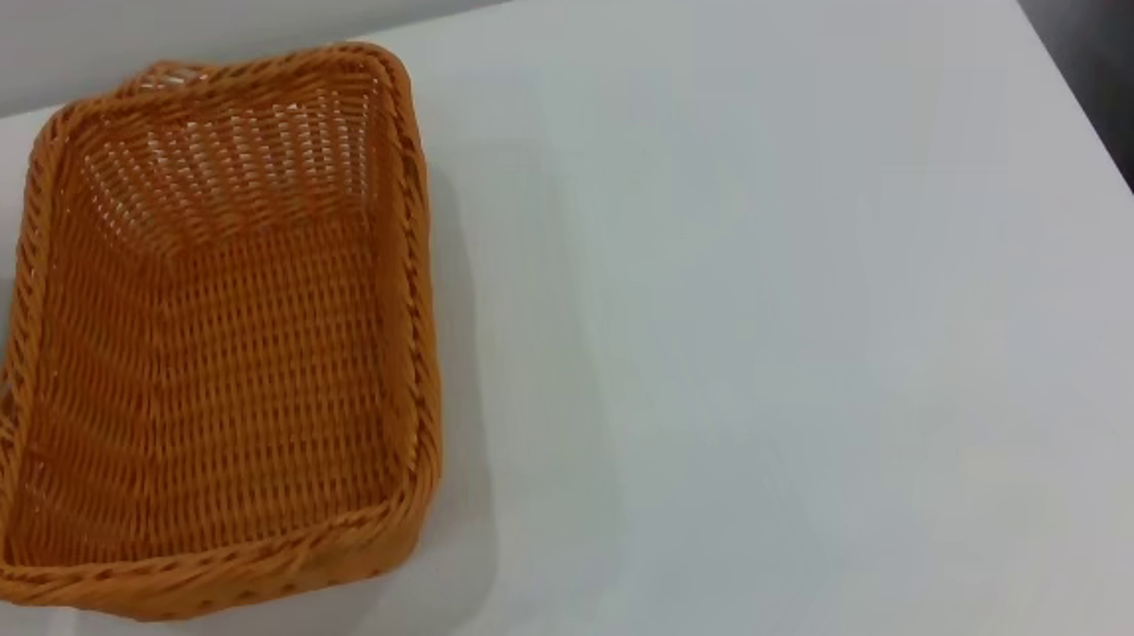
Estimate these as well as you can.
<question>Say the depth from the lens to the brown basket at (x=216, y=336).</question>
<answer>591 mm</answer>
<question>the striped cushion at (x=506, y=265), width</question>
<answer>not found</answer>
